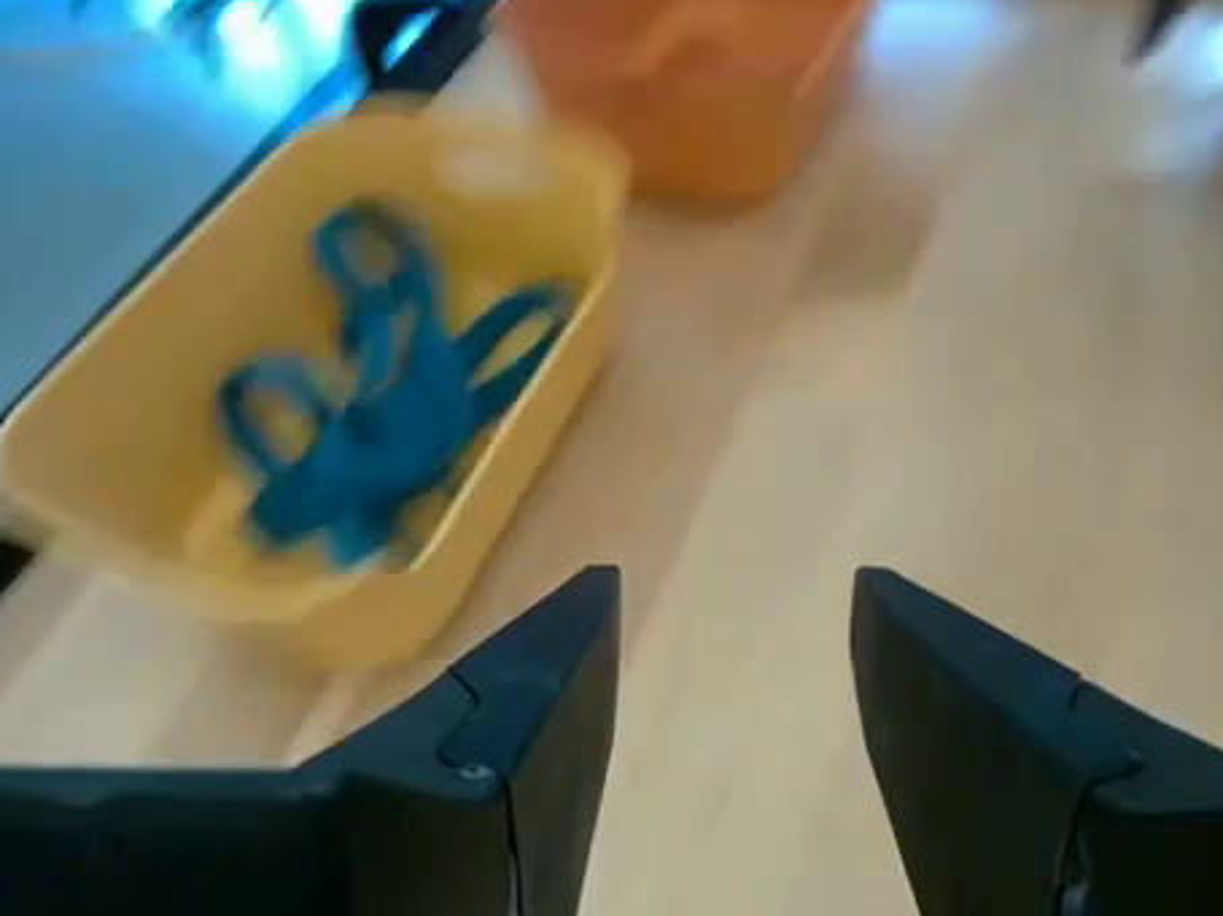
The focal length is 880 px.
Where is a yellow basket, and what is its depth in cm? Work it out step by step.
Position in the image: (122, 483)
Opposite edges: (170, 255), (534, 472)
Size in pixels = √((534 − 170)² + (472 − 255)²) = 424 px
True size ≈ 15.0 cm
Distance = focal length × true size / size in pixels = 880 × 15.0 / 424 = 31.1 cm
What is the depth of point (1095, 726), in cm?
6.7
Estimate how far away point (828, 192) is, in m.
0.409
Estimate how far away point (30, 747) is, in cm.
29.0
